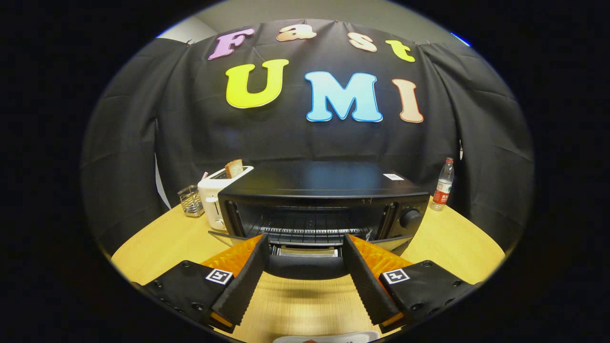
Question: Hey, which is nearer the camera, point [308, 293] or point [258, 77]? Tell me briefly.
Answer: In the depth comparison of point [308, 293] and point [258, 77], the closer one is point [308, 293].

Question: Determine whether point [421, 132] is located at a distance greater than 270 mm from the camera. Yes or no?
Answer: yes

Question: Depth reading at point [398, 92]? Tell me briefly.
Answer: From the viewpoint of this photo, point [398, 92] is 594 mm away.

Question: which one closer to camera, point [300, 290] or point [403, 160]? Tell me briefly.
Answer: Of the two, point [300, 290] and point [403, 160], the one nearest the camera is point [300, 290].

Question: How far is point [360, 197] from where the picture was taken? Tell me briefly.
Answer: In this image, the depth of point [360, 197] is roughly 190 mm.

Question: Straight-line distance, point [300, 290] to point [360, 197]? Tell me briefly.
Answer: Measured point to point, point [300, 290] and point [360, 197] are 206 mm apart.

